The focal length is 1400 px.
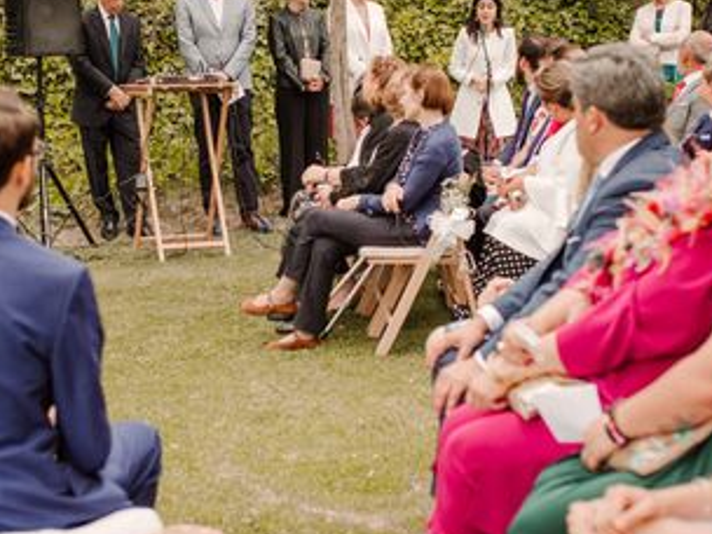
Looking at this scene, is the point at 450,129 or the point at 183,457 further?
the point at 450,129

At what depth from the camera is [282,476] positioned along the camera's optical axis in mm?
4894

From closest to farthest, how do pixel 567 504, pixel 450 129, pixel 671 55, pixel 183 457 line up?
pixel 567 504 < pixel 183 457 < pixel 450 129 < pixel 671 55

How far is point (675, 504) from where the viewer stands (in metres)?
2.47

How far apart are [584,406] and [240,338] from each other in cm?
416

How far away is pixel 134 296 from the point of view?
27.0 ft

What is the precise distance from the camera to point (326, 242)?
6.93 metres

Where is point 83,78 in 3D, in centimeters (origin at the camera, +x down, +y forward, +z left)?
(-137, 1003, 198)

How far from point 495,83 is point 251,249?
2.33 m

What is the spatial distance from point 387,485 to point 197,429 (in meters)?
1.03

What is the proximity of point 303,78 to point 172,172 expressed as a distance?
84.6 inches

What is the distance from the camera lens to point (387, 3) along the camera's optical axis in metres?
14.0

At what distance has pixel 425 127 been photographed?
22.5 feet

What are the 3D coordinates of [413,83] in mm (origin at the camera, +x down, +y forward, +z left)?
(-892, 6780, -277)

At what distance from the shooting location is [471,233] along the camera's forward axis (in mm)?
6668

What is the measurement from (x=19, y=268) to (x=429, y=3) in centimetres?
1188

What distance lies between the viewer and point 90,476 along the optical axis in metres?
2.86

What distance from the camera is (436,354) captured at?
13.4 feet

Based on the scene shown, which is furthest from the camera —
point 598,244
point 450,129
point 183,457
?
point 450,129

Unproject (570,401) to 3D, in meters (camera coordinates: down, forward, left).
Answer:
(0.29, 3.09, -0.47)

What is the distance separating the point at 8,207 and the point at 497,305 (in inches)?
66.8

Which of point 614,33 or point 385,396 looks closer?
point 385,396

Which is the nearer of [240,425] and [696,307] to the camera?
[696,307]
